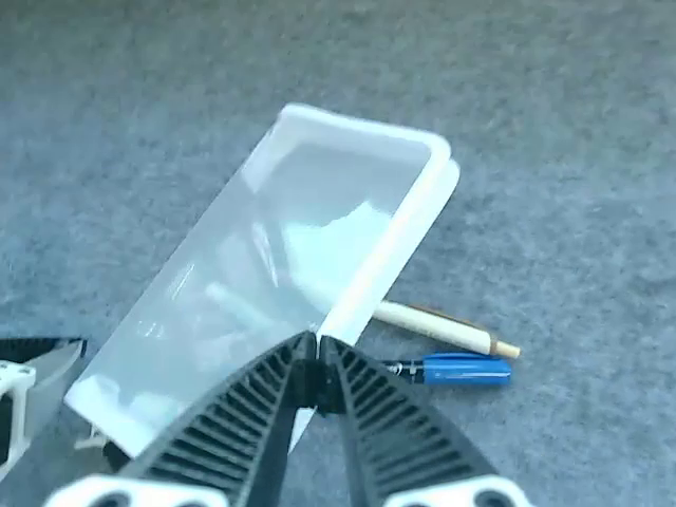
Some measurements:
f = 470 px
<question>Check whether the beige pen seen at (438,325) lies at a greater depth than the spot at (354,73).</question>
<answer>no</answer>
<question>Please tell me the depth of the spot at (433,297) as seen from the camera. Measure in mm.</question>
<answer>Around 247 mm.</answer>
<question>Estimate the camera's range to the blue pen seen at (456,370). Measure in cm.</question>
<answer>Roughly 21.6 cm.</answer>
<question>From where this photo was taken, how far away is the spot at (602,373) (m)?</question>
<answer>The depth is 0.215 m.</answer>
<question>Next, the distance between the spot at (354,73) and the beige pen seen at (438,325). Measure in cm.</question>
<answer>Close to 19.0 cm.</answer>
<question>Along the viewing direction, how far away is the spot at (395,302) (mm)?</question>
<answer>Approximately 250 mm.</answer>
